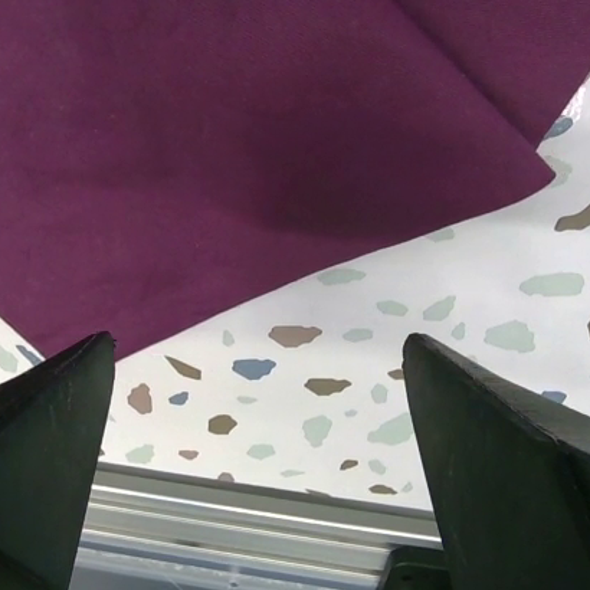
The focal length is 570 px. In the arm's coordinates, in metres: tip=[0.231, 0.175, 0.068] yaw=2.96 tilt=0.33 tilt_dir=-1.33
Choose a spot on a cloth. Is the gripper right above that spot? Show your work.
Cloth: at (134, 127)
Going straight down, the gripper lands at: (284, 238)
Gap right in the image ~ -0.050 m
Gap up in the image ~ 0.039 m
Image right, in the arm's axes = (cos(yaw), sin(yaw)) = (cos(2.96), sin(2.96)) = (-0.984, 0.181)
Image up, in the arm's axes = (-sin(yaw), cos(yaw)) = (-0.181, -0.984)
Move = gap right * image right + gap up * image up = -0.050 * (-0.984, 0.181) + 0.039 * (-0.181, -0.984) = (0.042, -0.047) m
Target = tip + move = (0.231, 0.175) + (0.042, -0.047) = (0.273, 0.128) m
Length of the move = sqrt(0.042**2 + (-0.047)**2) = 0.063 m
Lined up (within 0.02 m)? 0.063 >= 0.02, so no
